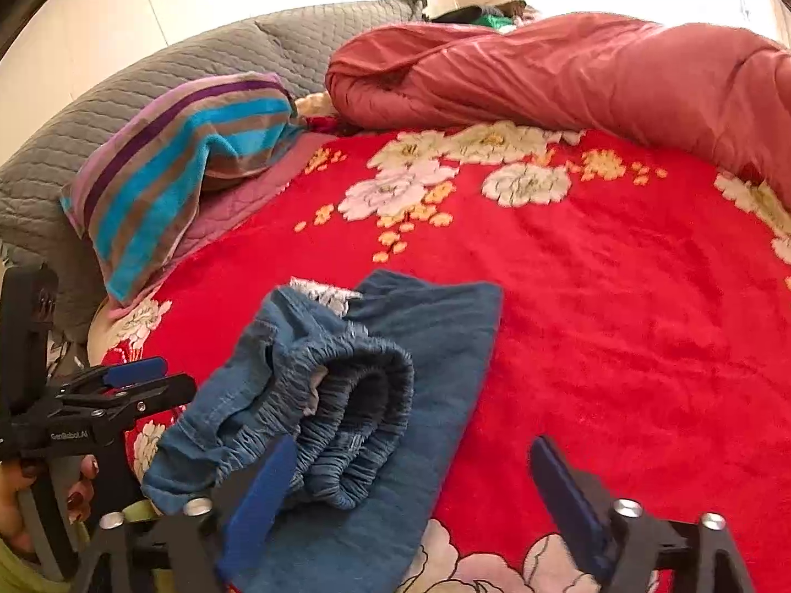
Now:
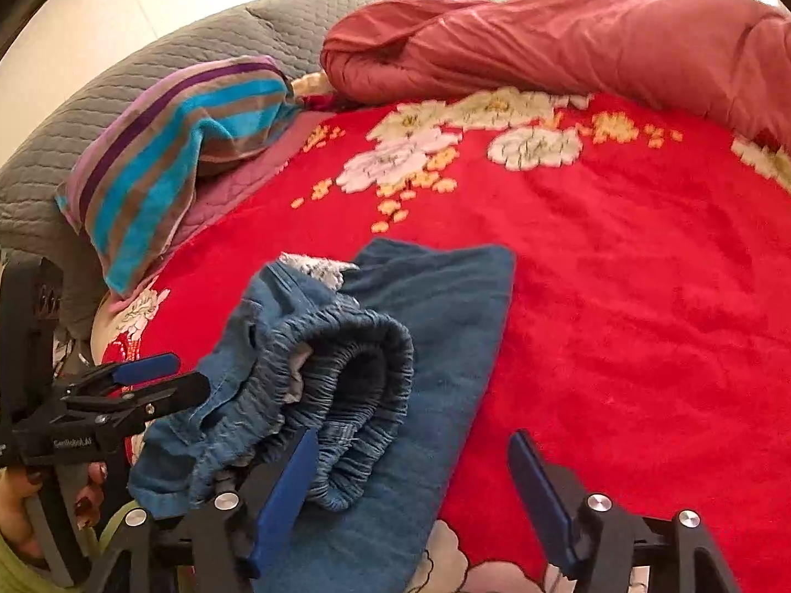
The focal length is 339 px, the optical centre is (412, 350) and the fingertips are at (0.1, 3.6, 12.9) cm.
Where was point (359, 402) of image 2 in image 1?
[365, 416]
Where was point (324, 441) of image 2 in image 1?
[335, 449]
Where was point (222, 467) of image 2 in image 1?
[246, 468]
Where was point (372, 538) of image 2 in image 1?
[375, 534]
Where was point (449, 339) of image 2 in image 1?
[445, 364]
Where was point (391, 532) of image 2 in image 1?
[392, 529]
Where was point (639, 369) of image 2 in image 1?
[610, 394]
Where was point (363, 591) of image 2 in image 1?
[367, 580]
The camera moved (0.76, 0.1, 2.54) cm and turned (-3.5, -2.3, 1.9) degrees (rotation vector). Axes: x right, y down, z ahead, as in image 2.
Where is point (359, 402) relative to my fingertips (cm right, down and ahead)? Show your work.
Match in image 1: (365, 416)
Lens distortion: small
Without the rotation = (365, 416) rotated by (3.5, 2.3, -1.9) degrees = (381, 396)
Disparity in x = 381 − 359 = 22 px
Pixels from centre = 381 − 412 = -31 px
Depth = (focal length × move right − pixels from centre × move ahead) ÷ disparity = (339 × 0.76 − (-31) × 2.54) ÷ 22 = (257.64 − (-78.74)) ÷ 22 = 336.38 ÷ 22 = 15.3 cm
Right of the camera = (x − centre x) × depth ÷ focal length = (359 − 412) × 15.3 ÷ 339 = -2.4 cm
Down from the camera = (y − centre y) × depth ÷ focal length = (402 − 350) × 15.3 ÷ 339 = 2.3 cm
Offset = (right, down, depth) − fingertips = (-2.4, 2.3, 15.3) − (0.1, 3.6, 12.9) = (-2.5, -1.3, 2.4) cm
Between the fingers? no
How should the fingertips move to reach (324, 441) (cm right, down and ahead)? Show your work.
Match in image 1: (335, 449)
Lens distortion: small
Without the rotation = (335, 449) rotated by (3.5, 2.3, -1.9) degrees = (353, 428)
Disparity in x = 353 − 324 = 29 px
Pixels from centre = 353 − 412 = -59 px
Depth = (focal length × move right − pixels from centre × move ahead) ÷ disparity = (339 × 0.76 − (-59) × 2.54) ÷ 29 = (257.64 − (-149.86)) ÷ 29 = 407.5 ÷ 29 = 14.1 cm
Right of the camera ≈ -3.9 cm
Down from the camera ≈ 4.0 cm
Offset = (right, down, depth) − fingertips = (-3.9, 4.0, 14.1) − (0.1, 3.6, 12.9) = (-4.0, 0.4, 1.2) cm
Between the fingers? maybe
